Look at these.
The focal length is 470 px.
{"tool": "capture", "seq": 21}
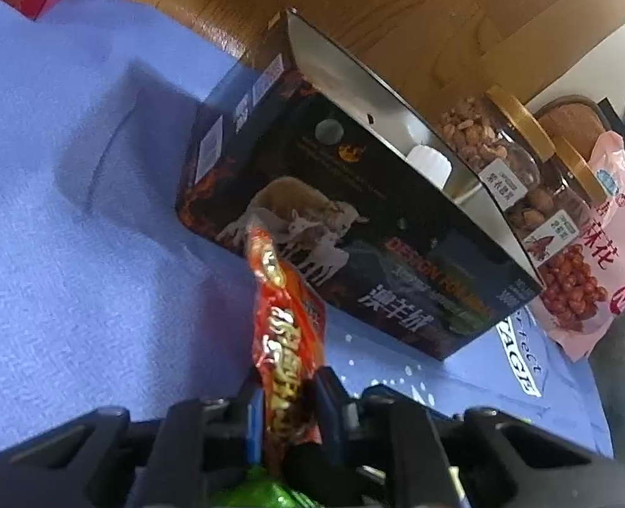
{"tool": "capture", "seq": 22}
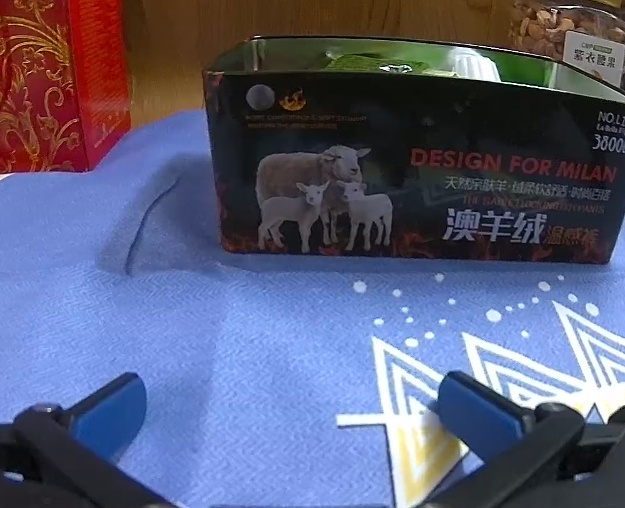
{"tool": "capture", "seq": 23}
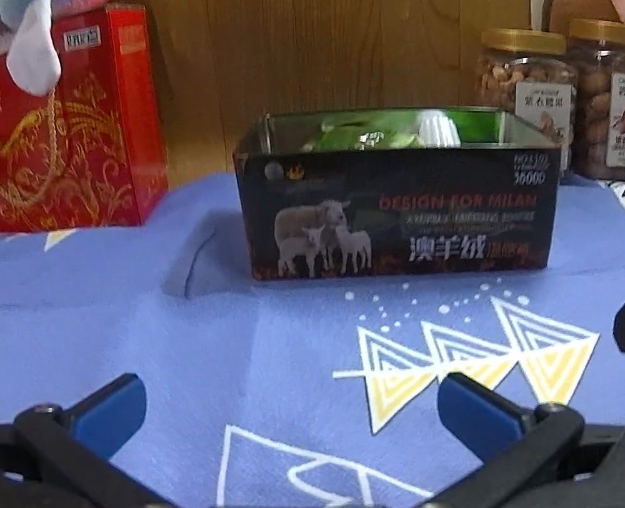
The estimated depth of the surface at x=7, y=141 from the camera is 34.7 centimetres.
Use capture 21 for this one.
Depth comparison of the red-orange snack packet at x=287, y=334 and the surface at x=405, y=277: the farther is the surface at x=405, y=277.
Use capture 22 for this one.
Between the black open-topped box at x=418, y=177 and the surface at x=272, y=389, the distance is 10.3 centimetres.
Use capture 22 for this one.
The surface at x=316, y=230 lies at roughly 20.5 centimetres from the camera.
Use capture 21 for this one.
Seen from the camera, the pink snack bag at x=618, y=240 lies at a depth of 47.4 centimetres.
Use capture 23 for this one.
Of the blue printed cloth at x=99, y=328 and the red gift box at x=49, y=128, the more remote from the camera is the red gift box.
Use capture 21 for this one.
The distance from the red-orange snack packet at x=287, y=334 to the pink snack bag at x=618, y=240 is 50.3 centimetres.
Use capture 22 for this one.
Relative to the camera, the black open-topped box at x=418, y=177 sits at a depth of 18.8 centimetres.
